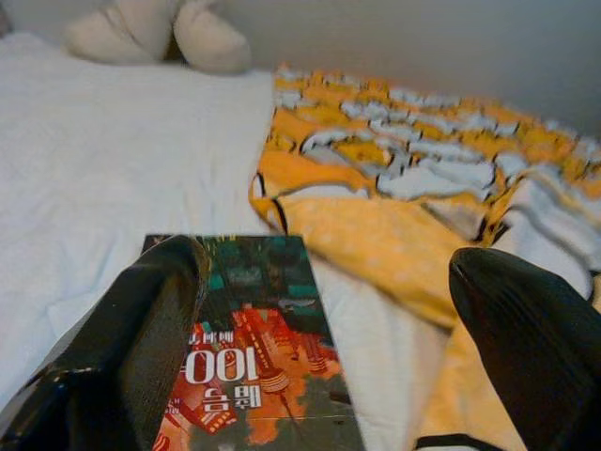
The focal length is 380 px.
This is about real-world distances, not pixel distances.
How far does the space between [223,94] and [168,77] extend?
0.184m

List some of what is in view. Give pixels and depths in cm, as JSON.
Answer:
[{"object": "book", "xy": [259, 357], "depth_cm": 24.9}]

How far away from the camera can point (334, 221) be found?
0.391m

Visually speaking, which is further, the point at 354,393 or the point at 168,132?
the point at 168,132

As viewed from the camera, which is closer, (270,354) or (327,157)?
(270,354)

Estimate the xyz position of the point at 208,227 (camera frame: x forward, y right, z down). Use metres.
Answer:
(0.389, -0.092, 0.005)

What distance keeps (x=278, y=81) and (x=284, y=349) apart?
91.7cm

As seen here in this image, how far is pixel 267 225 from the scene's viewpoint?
40.2cm

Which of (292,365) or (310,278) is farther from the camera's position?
(310,278)

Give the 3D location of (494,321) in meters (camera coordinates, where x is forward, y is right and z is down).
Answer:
(0.082, 0.042, 0.021)

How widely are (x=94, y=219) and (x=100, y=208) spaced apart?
23 mm

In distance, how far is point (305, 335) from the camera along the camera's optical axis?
0.269 metres

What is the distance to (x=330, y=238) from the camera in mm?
371

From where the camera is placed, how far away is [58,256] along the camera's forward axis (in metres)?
0.326

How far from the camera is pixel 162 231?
378 millimetres

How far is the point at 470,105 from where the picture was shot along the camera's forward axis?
1158mm

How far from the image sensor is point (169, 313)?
0.246 feet

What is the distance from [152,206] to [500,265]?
15.48 inches
